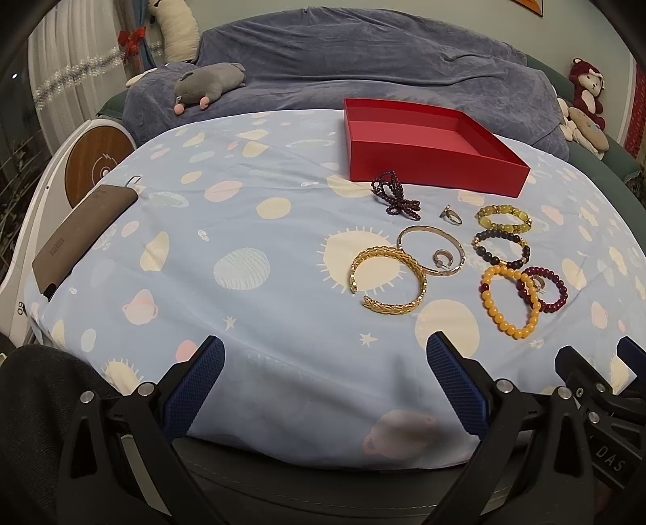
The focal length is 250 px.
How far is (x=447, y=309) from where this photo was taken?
0.531 feet

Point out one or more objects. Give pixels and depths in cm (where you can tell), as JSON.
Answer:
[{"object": "blue-grey cover", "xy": [363, 65], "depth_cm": 96.9}, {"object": "woven gold bangle", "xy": [389, 285]}, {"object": "brown case", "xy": [83, 234]}, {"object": "empty red box", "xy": [436, 162], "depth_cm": 24.0}, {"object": "yellow bead bracelet", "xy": [510, 301]}, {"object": "dark purple bead string", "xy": [396, 198]}]

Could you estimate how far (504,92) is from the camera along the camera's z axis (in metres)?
0.813

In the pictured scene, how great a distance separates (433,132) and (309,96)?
64.1cm

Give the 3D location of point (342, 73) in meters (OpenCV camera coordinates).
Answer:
(0.100, -0.970, 1.008)

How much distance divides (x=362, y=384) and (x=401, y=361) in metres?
0.028

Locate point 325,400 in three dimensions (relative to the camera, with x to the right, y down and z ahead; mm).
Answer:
(1, 78, 126)

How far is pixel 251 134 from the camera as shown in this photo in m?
0.400

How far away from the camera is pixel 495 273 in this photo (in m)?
0.179

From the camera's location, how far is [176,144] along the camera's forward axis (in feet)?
1.366

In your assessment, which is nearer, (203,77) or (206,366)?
(206,366)

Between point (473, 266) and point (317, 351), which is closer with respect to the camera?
point (317, 351)

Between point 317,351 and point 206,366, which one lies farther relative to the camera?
point 317,351

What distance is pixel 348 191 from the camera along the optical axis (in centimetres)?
25.5

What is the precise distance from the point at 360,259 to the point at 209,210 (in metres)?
0.170

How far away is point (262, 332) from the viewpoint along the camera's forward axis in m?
0.157

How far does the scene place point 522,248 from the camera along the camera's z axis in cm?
20.0

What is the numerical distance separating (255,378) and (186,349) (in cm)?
5.7
